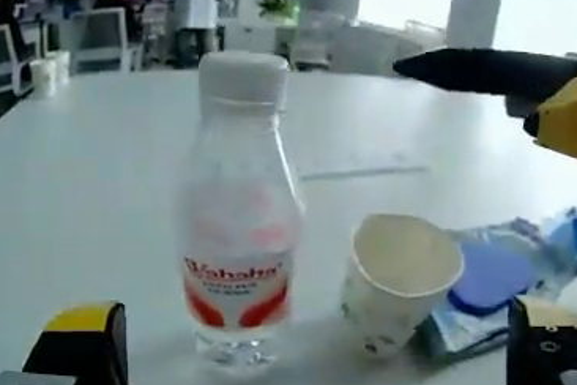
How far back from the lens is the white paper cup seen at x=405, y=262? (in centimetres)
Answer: ~19.8 cm
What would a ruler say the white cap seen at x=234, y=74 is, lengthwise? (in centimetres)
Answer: ~3.0 cm
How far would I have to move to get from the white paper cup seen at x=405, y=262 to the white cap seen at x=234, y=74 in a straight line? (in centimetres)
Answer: ~15.7 cm
